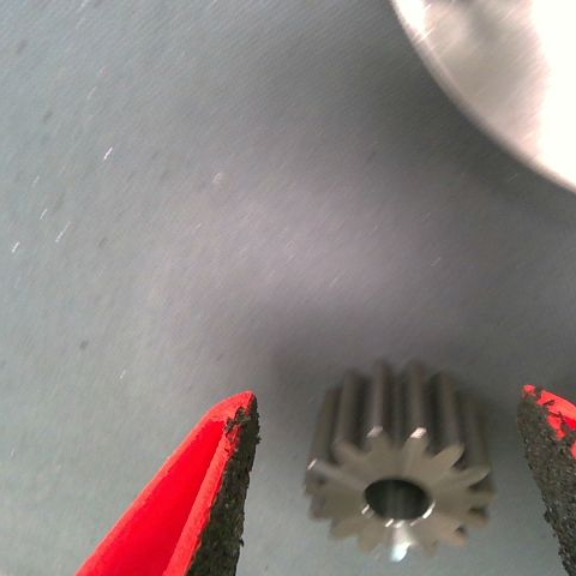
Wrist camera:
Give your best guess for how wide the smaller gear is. I'd say 1.5in.
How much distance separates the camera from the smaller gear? The depth is 3.8in.
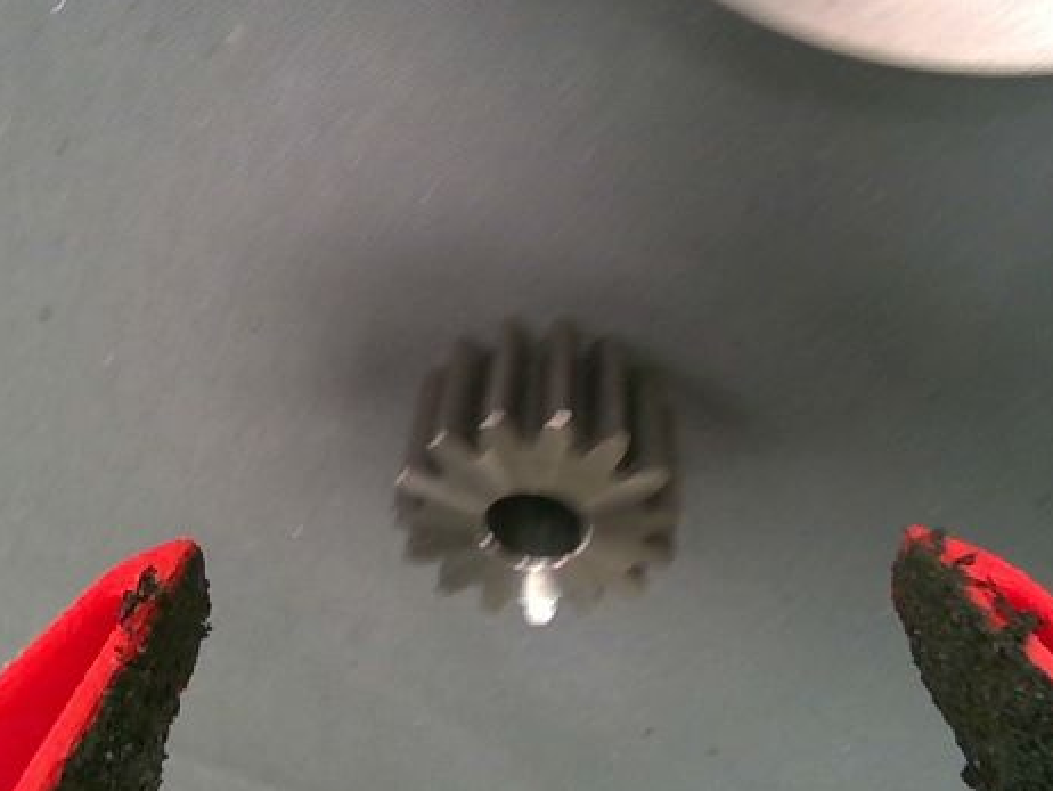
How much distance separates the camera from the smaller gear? The depth is 4.8in.
